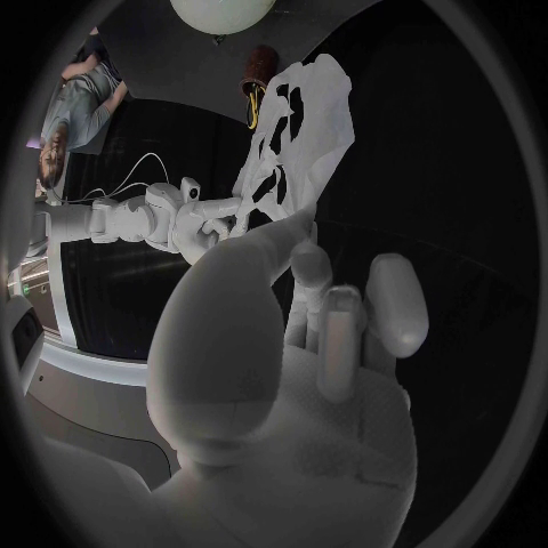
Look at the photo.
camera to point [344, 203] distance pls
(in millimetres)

The depth is 458 mm.

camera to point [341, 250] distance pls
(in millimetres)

The depth is 464 mm.

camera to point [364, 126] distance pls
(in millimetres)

The depth is 371 mm.

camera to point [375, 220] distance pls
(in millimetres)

The depth is 369 mm.

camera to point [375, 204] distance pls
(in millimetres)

The depth is 367 mm.

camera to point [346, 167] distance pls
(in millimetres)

The depth is 446 mm.

